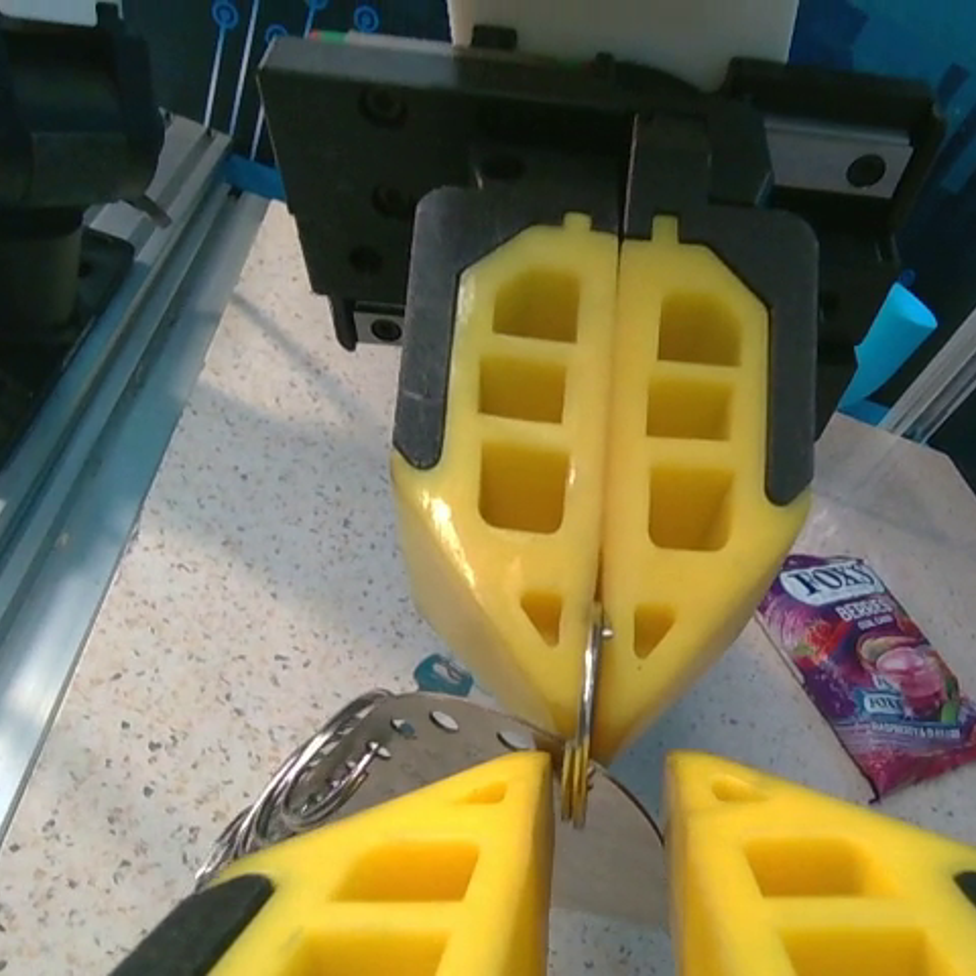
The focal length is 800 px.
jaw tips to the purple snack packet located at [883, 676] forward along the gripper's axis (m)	0.295
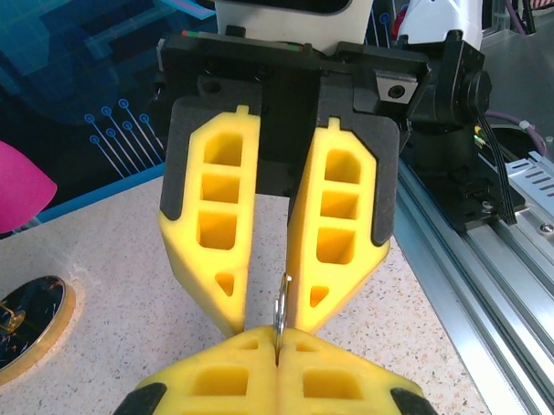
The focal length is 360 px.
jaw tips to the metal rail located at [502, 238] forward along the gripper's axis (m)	0.221
